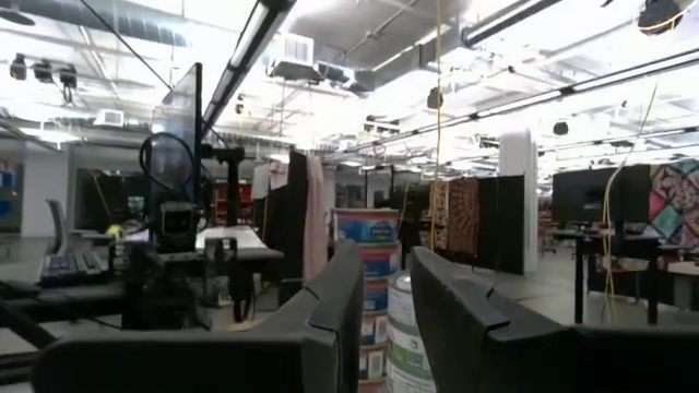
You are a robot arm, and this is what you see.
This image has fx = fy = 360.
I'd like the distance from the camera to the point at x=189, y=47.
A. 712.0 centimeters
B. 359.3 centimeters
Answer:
B.
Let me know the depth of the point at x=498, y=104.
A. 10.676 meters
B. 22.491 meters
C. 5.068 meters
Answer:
C.
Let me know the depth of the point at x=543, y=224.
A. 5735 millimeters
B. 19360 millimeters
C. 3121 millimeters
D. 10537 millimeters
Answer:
A.
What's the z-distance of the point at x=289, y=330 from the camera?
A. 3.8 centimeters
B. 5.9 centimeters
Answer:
B.
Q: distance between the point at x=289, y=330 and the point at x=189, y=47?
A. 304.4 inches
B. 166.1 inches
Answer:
B.
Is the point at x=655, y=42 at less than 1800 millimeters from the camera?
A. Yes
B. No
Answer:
B.
